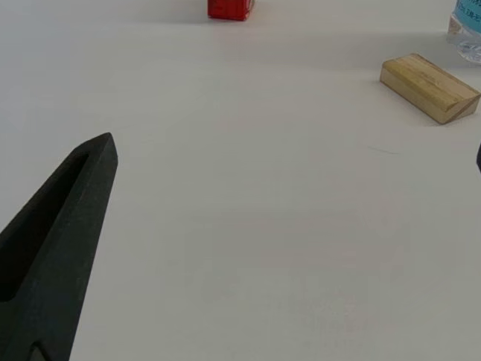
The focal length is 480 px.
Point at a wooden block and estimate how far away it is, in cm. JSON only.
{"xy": [429, 87], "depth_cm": 30.6}
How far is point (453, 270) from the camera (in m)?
0.214
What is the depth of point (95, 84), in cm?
33.1
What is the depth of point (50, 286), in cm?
7.9
